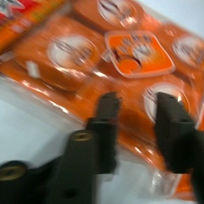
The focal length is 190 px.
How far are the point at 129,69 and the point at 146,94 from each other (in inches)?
0.98

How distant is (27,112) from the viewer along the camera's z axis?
0.451ft

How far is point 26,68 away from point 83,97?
0.05 m

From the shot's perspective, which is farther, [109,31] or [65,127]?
[109,31]

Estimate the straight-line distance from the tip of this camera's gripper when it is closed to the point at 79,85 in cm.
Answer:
4.7

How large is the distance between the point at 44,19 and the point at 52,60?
0.05 m

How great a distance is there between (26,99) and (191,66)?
0.14 m

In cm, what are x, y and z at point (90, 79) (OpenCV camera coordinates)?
(-0.8, -1.7, 13.7)

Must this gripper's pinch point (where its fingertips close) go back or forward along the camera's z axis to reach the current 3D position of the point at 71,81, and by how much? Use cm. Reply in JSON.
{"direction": "forward", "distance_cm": 2.3}

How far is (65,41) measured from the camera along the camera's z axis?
0.15 metres

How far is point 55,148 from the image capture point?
5.06 inches

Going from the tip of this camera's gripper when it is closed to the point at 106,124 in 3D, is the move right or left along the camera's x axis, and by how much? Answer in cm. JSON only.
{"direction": "left", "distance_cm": 1.8}

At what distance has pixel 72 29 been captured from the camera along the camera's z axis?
157 mm

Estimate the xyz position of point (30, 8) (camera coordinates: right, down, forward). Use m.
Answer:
(-0.063, -0.083, 0.170)

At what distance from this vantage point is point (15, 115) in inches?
5.33

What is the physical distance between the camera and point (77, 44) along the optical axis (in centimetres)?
14.8

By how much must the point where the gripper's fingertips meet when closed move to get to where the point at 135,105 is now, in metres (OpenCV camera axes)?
(0.001, -0.005, 0.005)

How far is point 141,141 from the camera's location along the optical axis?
0.403ft

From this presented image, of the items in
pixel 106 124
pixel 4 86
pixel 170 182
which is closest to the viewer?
pixel 106 124

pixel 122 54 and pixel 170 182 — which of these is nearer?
pixel 170 182

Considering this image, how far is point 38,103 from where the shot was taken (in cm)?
14.3

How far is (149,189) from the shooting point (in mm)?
124

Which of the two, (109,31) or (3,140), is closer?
(3,140)

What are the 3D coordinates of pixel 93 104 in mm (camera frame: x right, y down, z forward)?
(-6, 1, 127)

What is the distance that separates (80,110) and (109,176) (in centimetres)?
4.8

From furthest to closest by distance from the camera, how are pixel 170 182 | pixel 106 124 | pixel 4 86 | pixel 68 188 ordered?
pixel 4 86 → pixel 170 182 → pixel 106 124 → pixel 68 188

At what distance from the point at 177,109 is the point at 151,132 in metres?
0.04
